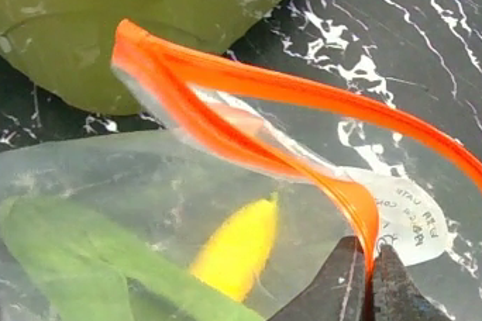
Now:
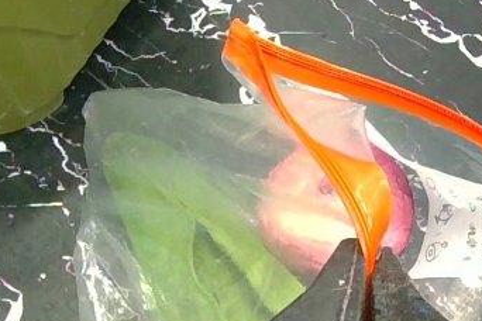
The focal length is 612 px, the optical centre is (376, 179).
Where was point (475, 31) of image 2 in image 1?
out of view
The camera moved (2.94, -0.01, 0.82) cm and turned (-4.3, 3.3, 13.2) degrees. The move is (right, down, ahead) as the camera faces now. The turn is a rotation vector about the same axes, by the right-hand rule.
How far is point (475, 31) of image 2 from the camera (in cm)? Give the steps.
Match in image 1: out of view, so can't triangulate
Estimated depth ≈ 47.1 cm
